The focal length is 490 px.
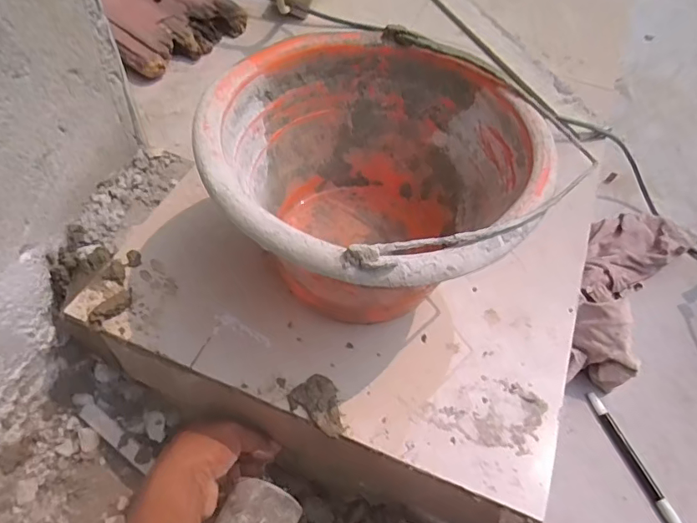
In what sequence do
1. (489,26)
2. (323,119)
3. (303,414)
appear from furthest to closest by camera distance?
(489,26) → (323,119) → (303,414)

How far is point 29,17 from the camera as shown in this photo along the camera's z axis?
0.365m

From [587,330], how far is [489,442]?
0.613ft

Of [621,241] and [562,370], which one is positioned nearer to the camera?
[562,370]

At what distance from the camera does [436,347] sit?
17.28 inches

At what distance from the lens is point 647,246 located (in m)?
0.605

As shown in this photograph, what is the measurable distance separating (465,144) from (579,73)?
357 mm

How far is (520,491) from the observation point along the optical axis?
0.375 m

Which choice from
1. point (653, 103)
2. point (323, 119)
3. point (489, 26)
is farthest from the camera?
point (653, 103)

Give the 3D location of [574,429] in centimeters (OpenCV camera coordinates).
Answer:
(23.1, 17.1, 50.5)

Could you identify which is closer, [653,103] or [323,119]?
[323,119]

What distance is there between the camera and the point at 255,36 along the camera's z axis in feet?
2.242

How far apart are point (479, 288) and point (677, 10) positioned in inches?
34.93

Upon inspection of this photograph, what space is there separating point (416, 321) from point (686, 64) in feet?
2.587

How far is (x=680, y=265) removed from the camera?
24.75 inches

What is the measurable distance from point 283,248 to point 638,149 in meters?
0.697

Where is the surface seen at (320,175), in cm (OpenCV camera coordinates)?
(-2.8, -8.8, 50.0)

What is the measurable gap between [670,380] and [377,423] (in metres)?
0.367

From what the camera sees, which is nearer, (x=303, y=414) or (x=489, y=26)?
(x=303, y=414)

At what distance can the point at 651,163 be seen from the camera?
0.746m

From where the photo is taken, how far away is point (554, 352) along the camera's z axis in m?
0.446

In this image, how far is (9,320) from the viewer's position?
1.482ft

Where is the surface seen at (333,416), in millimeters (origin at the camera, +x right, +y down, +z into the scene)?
(-12, 125, 397)
